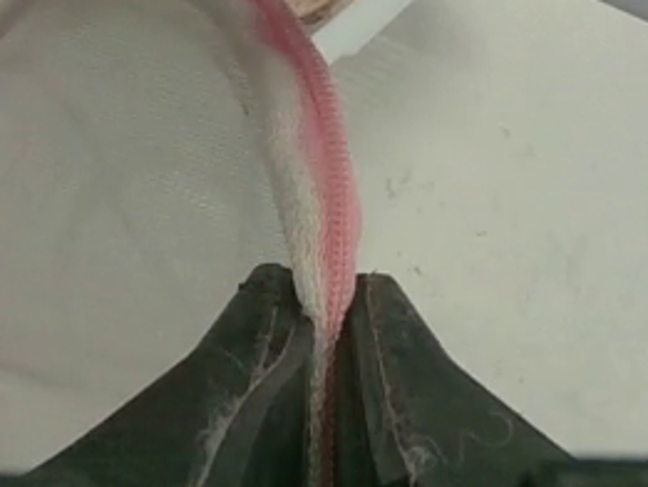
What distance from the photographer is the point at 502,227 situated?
0.56m

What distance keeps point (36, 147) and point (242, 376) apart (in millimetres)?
107

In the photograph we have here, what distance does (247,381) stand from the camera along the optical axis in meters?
0.10

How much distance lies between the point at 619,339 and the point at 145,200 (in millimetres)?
413

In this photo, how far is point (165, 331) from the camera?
182 mm

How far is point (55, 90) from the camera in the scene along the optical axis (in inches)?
7.42

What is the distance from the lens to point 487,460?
0.264 feet

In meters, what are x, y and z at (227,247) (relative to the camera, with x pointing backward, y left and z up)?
(-0.168, 0.015, 0.000)

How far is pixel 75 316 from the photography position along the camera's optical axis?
0.20 metres

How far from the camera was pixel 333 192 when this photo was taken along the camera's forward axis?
133 mm

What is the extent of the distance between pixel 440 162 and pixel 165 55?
41.4cm

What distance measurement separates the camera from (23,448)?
21.7cm

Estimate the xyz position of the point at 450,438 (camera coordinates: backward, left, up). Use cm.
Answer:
(-8.5, -1.0, -1.5)

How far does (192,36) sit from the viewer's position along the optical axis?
0.16 metres

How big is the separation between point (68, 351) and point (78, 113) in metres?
0.04

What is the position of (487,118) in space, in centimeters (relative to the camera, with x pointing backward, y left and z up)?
(-61.0, -9.3, 7.2)

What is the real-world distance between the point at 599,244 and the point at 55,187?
0.44m
